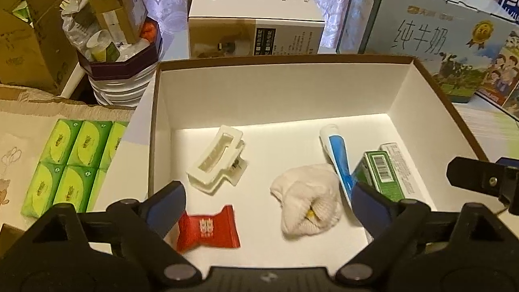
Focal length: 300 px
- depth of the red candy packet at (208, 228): 11.3 in
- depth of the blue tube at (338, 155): 14.2 in
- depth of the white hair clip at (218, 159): 14.0 in
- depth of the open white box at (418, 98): 15.1 in
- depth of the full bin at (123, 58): 33.2 in
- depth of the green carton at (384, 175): 12.4 in
